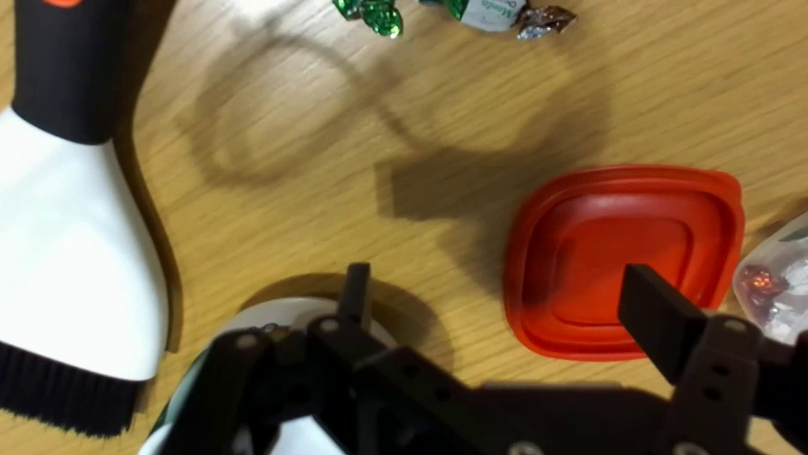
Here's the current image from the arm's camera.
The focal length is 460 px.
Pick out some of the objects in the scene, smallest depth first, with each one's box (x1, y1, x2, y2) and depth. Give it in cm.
1. white brush: [0, 0, 167, 437], 22.3 cm
2. red plastic lid: [503, 166, 744, 361], 23.5 cm
3. clear plastic container: [733, 213, 808, 344], 23.8 cm

